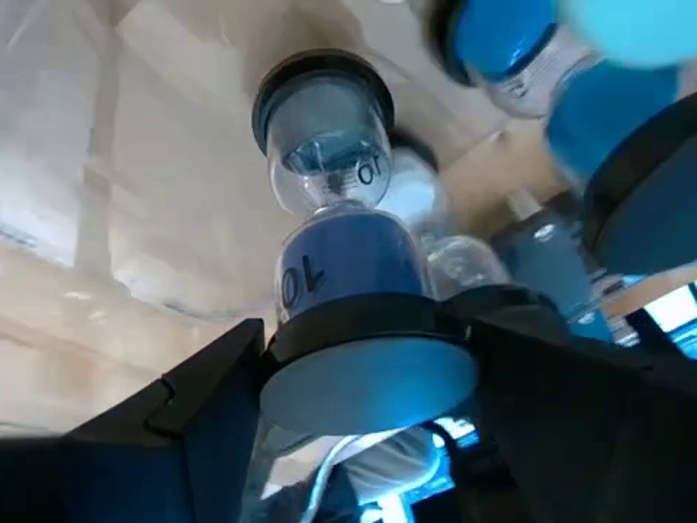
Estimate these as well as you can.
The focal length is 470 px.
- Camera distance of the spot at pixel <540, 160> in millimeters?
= 221
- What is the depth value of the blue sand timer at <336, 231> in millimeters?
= 99
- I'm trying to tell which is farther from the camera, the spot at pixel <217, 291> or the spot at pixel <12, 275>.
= spot at pixel <217, 291>
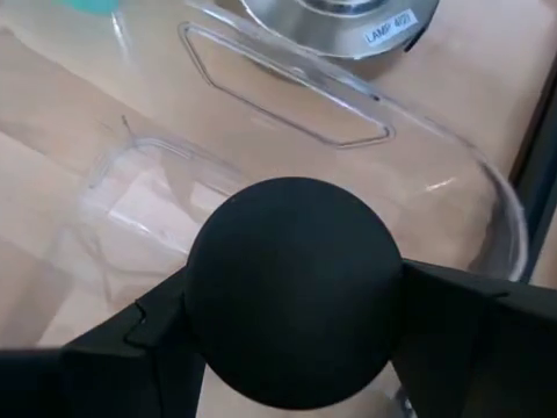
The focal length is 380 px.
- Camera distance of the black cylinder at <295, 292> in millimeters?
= 76
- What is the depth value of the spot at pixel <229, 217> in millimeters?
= 79
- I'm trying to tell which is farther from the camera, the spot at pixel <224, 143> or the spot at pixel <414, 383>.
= spot at pixel <224, 143>
